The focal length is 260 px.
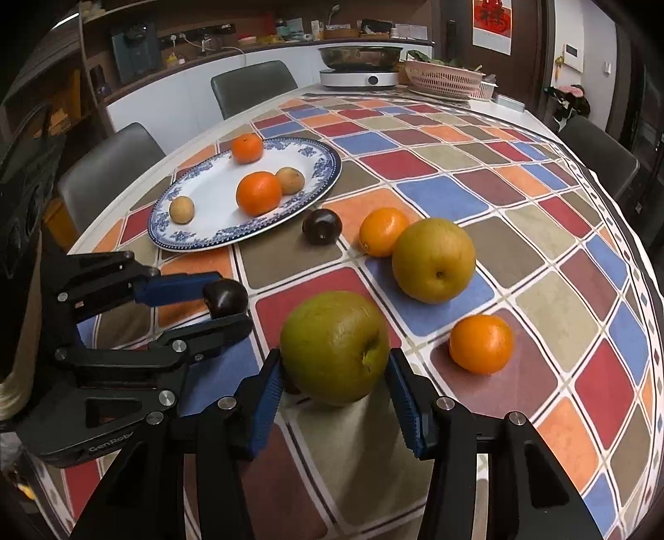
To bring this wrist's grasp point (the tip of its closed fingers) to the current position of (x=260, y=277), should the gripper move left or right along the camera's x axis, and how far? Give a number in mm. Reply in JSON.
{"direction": "left", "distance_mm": 53}

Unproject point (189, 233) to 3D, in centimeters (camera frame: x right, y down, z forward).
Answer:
(-12.8, -4.6, 19.6)

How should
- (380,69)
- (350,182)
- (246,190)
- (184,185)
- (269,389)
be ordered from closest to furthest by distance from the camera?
(269,389) → (246,190) → (350,182) → (184,185) → (380,69)

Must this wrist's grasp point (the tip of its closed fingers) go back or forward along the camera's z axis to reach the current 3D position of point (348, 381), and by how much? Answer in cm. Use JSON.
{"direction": "back", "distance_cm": 3.9}

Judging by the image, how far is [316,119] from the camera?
0.395 meters

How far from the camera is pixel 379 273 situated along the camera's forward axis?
6.49 inches

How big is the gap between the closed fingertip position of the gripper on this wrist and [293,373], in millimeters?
36

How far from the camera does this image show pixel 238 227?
0.190 m

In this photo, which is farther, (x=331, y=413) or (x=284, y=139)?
(x=284, y=139)

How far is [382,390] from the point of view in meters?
0.119

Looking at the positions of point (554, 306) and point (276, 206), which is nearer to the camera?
point (554, 306)

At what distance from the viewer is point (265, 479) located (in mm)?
94

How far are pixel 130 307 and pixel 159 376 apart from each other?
130 mm

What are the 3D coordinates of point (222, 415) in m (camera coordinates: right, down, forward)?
(-0.036, 0.041, 0.068)

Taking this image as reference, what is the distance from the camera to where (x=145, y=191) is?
301mm

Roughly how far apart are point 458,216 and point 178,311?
0.773 ft

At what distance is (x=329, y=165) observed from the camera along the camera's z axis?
236mm

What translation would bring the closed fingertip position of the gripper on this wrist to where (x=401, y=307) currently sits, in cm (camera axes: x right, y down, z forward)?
(3.8, -2.4, 1.9)

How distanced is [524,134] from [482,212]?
17.30 inches

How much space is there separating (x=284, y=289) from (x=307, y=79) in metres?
1.921

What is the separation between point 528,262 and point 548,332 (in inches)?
2.47

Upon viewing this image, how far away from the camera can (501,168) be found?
259mm

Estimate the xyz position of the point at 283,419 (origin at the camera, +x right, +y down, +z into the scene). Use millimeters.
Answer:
(-26, 66, 113)

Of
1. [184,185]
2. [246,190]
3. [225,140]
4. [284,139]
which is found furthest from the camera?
[225,140]

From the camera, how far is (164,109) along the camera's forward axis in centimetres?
66.3

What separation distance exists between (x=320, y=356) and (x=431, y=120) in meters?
0.468
